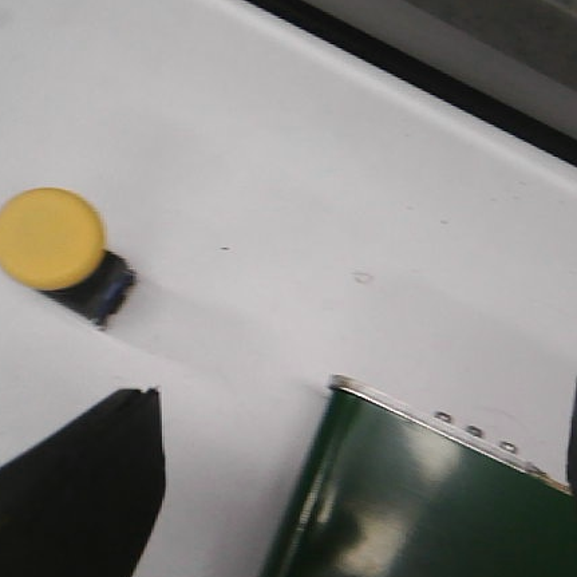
Query: Give me the in-plane correction for aiming the gripper at the yellow button.
A: left 11.2cm; up 0.4cm
B: right 11.2cm; up 0.4cm
Result: A
Query: If the end effector travels 7cm straight along where it's pointed, does it stop short of the yellow button?
A: No
B: Yes
Result: B
